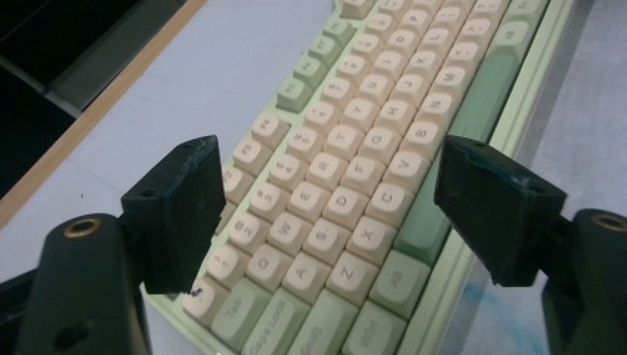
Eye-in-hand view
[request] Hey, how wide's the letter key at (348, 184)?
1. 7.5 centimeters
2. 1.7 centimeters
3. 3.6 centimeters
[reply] 2.
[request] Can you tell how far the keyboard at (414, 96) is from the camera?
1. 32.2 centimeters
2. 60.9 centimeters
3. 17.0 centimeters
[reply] 3.
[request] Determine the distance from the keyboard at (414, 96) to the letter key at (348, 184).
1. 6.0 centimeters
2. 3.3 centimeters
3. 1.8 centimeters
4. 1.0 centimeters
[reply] 1.
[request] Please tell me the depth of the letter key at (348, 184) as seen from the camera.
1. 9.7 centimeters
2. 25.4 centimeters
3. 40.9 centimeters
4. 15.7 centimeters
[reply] 4.
